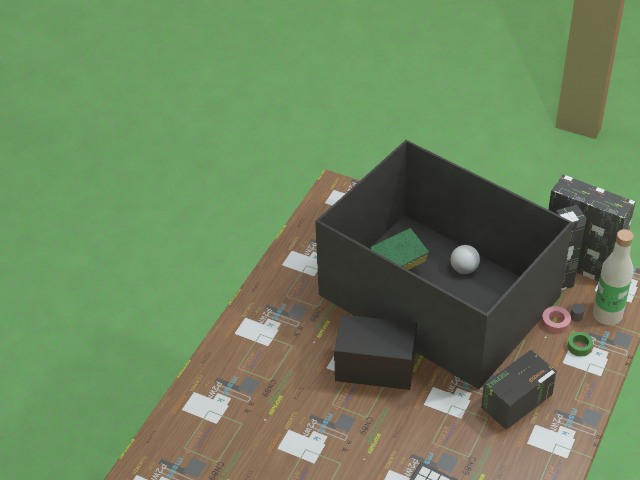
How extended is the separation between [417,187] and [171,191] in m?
1.617

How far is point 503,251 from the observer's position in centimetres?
248.0

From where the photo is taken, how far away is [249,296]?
248.3 centimetres

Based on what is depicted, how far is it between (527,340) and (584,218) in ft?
0.884

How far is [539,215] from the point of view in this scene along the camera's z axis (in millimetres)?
2341

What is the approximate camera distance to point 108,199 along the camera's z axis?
3975 millimetres

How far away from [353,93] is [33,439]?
1.745 metres

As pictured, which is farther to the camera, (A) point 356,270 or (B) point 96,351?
(B) point 96,351

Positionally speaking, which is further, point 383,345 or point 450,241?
point 450,241

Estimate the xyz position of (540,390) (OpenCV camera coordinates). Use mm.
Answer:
(414, 283, 2232)

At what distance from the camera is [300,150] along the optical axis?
4115 millimetres

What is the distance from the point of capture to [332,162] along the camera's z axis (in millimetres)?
4068

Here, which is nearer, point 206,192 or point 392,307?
point 392,307

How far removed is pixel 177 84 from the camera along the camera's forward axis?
4388mm

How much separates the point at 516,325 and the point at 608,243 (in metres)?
0.271

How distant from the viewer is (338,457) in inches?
86.69

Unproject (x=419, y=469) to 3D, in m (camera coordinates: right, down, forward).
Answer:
(0.181, 0.418, 2.162)
